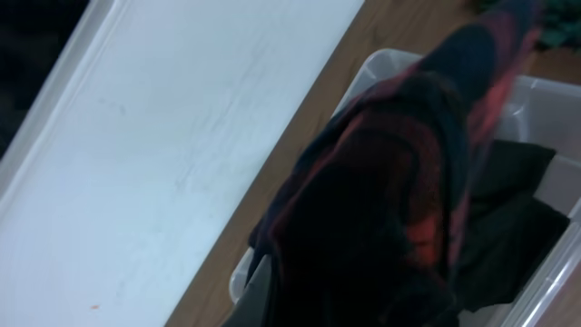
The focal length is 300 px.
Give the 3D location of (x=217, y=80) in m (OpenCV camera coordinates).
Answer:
(-0.131, -0.144, 0.506)

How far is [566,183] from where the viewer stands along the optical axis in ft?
0.892

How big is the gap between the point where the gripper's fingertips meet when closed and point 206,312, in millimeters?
602

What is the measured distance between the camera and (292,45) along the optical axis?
56.9 centimetres

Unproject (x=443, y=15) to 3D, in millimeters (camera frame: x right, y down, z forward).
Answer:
(258, -255, 502)

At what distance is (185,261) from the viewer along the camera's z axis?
626 mm

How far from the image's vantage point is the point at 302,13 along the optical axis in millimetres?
552

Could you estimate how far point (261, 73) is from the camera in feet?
1.815

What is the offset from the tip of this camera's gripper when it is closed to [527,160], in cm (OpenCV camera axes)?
(23.7, -3.8, 19.9)

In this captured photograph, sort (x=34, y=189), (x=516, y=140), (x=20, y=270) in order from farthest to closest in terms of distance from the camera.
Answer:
(x=20, y=270) > (x=34, y=189) > (x=516, y=140)

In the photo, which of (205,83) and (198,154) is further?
(198,154)

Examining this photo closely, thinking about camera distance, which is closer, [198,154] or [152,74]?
[152,74]

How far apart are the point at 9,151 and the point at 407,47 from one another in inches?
24.75

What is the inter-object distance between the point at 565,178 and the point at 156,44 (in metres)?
0.517

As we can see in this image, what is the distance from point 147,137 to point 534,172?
512 mm

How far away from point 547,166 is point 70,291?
0.702 m

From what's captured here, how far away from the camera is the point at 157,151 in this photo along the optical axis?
1.619 ft

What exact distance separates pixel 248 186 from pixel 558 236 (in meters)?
0.513

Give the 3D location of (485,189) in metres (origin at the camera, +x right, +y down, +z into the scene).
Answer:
(0.200, 0.026, 0.305)

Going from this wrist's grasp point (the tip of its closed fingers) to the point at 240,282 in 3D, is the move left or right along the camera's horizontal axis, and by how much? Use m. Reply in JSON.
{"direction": "left", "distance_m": 0.072}

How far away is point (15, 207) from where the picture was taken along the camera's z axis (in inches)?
16.14

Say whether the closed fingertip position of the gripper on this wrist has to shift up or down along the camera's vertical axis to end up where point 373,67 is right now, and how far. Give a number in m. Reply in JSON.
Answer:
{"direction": "up", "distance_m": 0.160}

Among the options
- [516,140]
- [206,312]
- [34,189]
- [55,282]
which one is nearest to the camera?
[516,140]

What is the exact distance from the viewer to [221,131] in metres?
0.550

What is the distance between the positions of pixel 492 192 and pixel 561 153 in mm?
76

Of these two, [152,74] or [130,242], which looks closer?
[152,74]

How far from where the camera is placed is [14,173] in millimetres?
396
